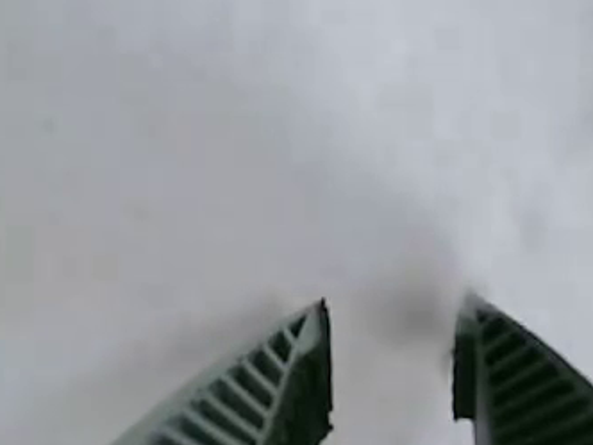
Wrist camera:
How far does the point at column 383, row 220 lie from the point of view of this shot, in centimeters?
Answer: approximately 15.0 centimeters
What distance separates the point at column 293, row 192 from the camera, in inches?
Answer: approximately 5.9 inches
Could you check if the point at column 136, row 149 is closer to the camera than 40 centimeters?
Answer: yes
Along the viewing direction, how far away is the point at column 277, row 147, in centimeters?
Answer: approximately 15.0 centimeters
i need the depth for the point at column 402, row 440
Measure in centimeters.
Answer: approximately 15.8 centimeters
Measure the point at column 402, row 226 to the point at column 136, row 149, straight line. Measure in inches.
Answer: approximately 2.0 inches
